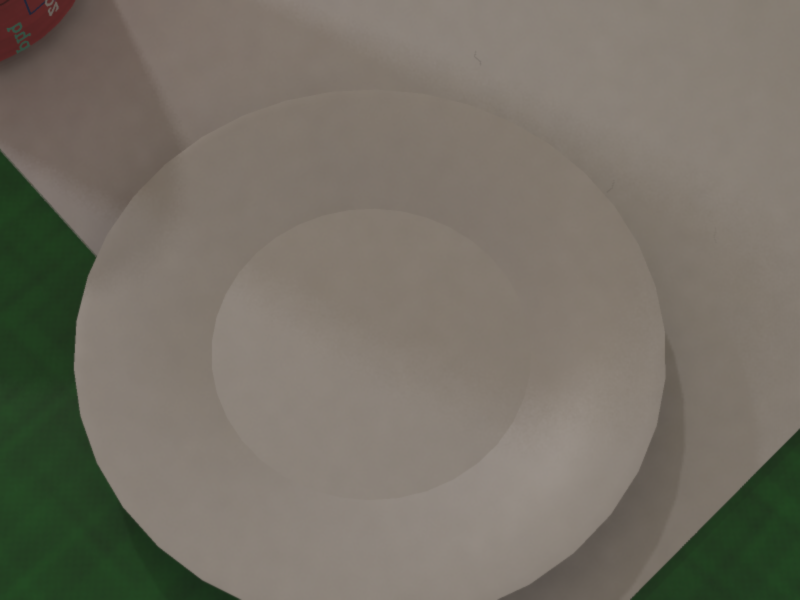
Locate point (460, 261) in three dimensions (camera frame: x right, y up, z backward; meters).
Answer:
(0.018, 0.011, -0.329)

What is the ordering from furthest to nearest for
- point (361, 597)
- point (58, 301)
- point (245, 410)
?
1. point (58, 301)
2. point (245, 410)
3. point (361, 597)

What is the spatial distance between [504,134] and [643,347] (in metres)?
0.077

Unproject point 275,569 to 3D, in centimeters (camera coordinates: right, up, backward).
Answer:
(-3.1, -6.6, -27.8)

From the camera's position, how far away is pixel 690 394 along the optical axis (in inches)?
12.45

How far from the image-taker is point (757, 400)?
0.316 metres

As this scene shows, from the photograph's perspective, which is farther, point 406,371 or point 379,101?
point 379,101

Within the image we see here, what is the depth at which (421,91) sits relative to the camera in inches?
14.26

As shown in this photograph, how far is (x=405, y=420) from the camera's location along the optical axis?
30.7 cm

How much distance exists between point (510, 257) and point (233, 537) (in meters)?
0.113

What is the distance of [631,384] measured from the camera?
30.2cm

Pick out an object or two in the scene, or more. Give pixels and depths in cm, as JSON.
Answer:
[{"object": "plate", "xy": [369, 353], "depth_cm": 31.5}]

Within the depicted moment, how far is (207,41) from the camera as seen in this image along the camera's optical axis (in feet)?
1.212

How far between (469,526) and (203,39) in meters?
0.184

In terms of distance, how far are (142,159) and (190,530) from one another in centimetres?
12.4

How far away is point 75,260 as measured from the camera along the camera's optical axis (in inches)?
13.17

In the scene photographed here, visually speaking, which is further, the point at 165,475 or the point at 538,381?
the point at 538,381

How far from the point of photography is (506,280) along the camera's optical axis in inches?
12.87
